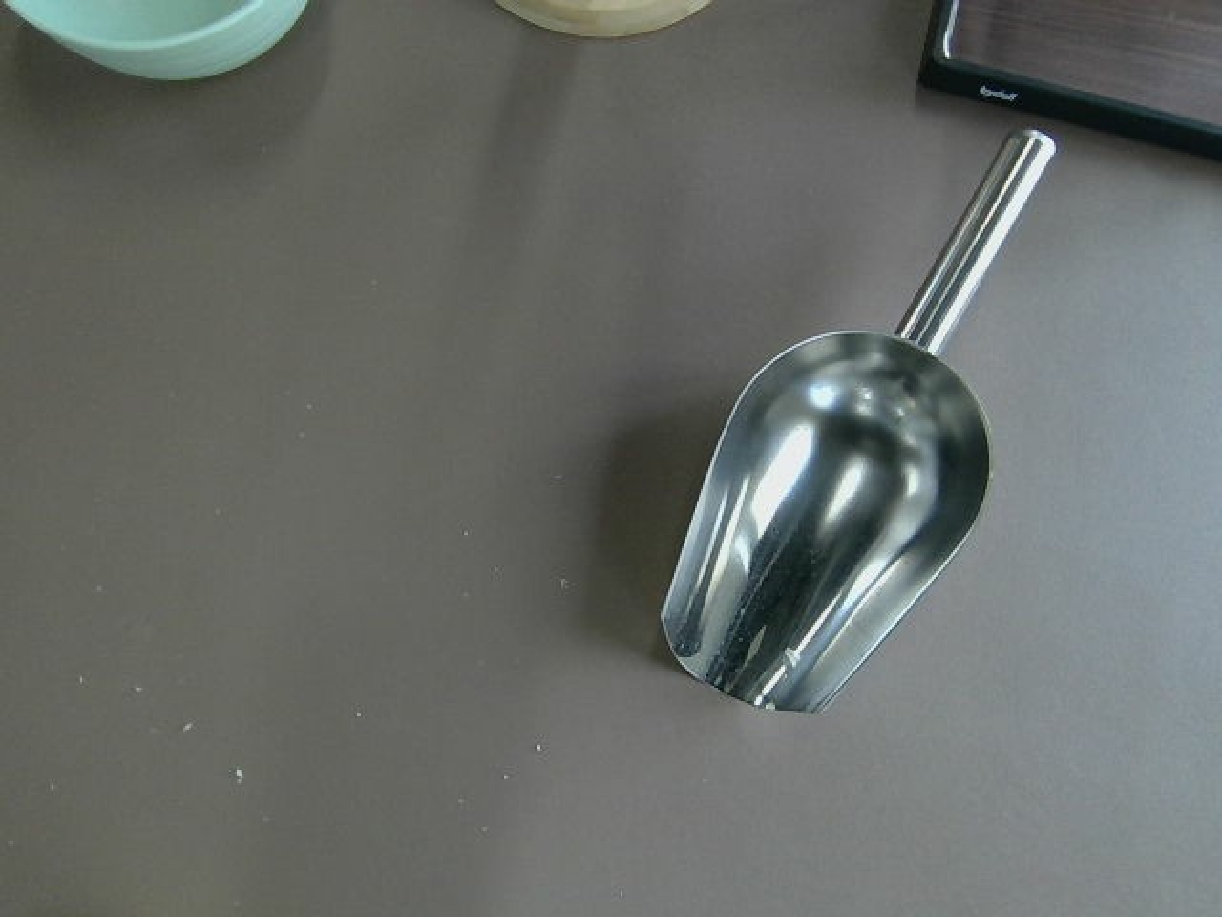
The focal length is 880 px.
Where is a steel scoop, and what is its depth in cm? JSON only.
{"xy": [833, 514], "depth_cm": 33.8}
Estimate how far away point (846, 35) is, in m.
0.394
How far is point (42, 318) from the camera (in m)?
0.363
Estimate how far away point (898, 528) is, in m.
0.332
